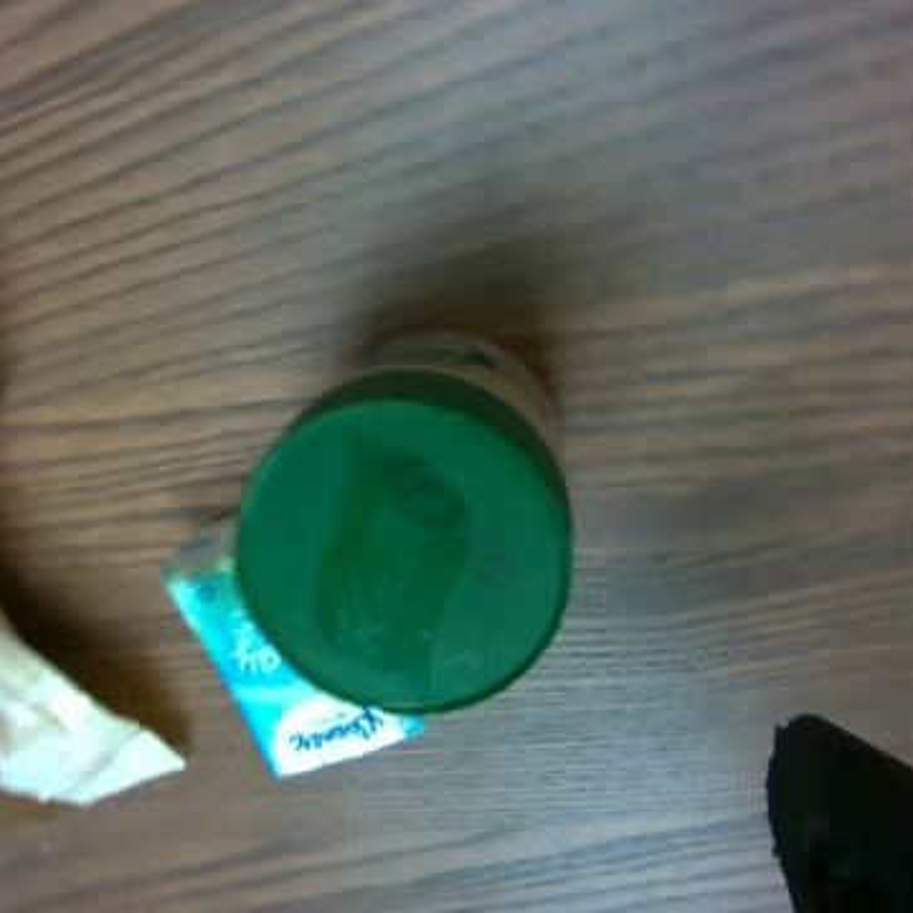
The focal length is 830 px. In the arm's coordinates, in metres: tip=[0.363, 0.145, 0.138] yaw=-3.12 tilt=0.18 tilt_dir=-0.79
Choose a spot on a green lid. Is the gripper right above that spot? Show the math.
Green lid: pixel (407, 521)
Where the gripper would land: (440, 543)
Gap right in the picture ≈ -0.006 m
Gap up in the picture ≈ 0.004 m
Picture right, in the arm's axes = (cos(yaw), sin(yaw)) = (cos(-3.12), sin(-3.12)) = (-1.000, -0.022)
Picture up, in the arm's axes = (-sin(yaw), cos(yaw)) = (0.022, -1.000)
Move = gap right × picture right + gap up × picture up = -0.006 × (-1.000, -0.022) + 0.004 × (0.022, -1.000) = (0.006, -0.004) m
Goal = tip + move = (0.363, 0.145) + (0.006, -0.004) = (0.369, 0.141) m
Length of the move = √(0.006² + (-0.004)²) = 0.007 m
Lined up (within 0.02 m)? 0.007 < 0.02, so yes
